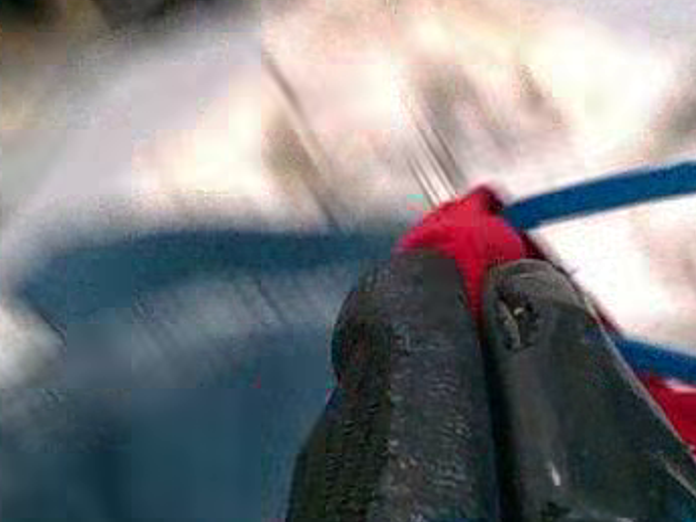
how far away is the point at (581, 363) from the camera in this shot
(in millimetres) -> 66 mm.
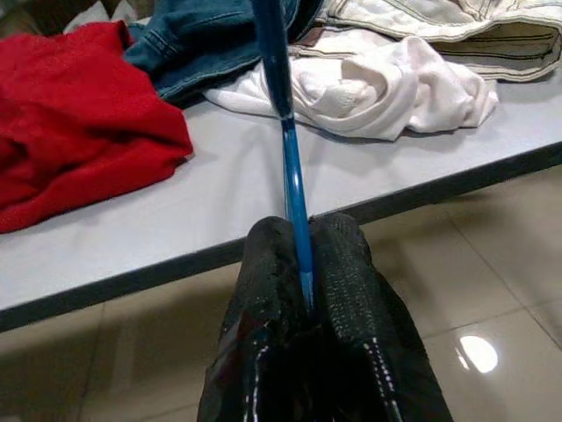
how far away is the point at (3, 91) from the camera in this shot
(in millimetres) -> 224 mm.
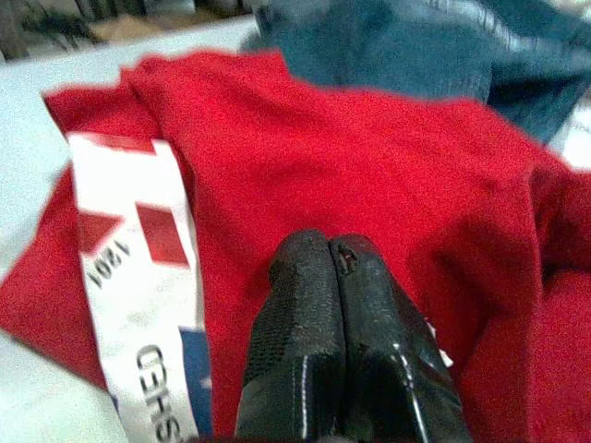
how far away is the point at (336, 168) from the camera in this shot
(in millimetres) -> 135 mm.
